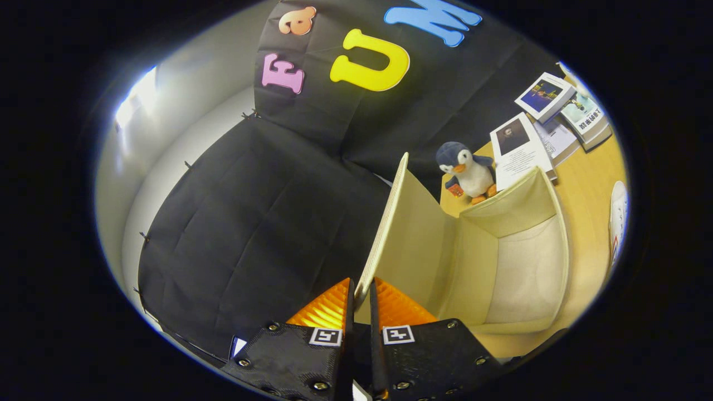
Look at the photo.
Which is closer to where the photo was taken from, the spot at pixel column 324, row 301 or the plush penguin seen at column 468, row 171? The spot at pixel column 324, row 301, by the look of it.
Which of the spot at pixel column 282, row 122 and the spot at pixel column 398, row 124 is at the front, depth-wise? I'd say the spot at pixel column 398, row 124.
Ranking the spot at pixel column 464, row 269 and the spot at pixel column 291, row 162 by distance from the camera, which comes out farther? The farther one is the spot at pixel column 291, row 162.
Find the depth of the spot at pixel column 229, row 215. It's 28.1 inches away.
Give me the direct distance from the spot at pixel column 229, row 215 to the plush penguin seen at column 468, row 171. Best guess: 38.7 inches.
need distance the spot at pixel column 464, row 269 to the spot at pixel column 324, row 301 It's about 10.8 inches.
Could you tell me how far apart the spot at pixel column 489, row 269 and the spot at pixel column 291, row 162 really are? Somewhere around 40.6 inches.
